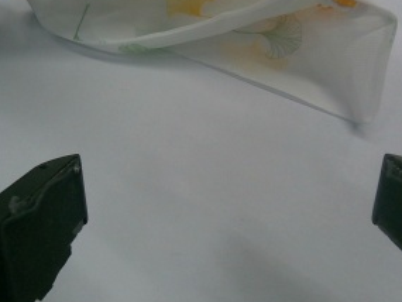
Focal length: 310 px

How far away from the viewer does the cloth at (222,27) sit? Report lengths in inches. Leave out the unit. 8.6
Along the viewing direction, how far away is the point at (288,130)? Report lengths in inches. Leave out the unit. 7.3
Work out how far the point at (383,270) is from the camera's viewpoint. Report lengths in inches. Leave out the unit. 5.5
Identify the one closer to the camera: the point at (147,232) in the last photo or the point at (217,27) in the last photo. point at (147,232) in the last photo
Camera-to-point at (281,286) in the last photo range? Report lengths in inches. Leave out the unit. 5.4
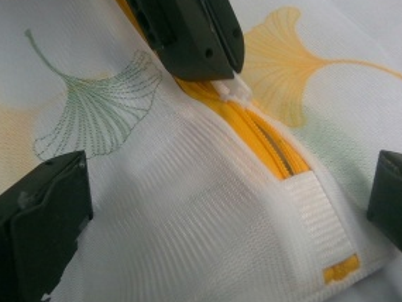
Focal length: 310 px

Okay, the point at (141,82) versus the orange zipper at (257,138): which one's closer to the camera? orange zipper at (257,138)
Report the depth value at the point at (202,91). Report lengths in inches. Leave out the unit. 4.2
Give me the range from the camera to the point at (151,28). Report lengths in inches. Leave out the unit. 3.4
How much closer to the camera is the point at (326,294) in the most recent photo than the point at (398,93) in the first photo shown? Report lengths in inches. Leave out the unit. 5.1
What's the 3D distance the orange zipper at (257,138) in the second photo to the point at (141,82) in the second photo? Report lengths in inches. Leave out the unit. 1.9
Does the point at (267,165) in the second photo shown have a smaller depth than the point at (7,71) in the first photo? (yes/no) yes
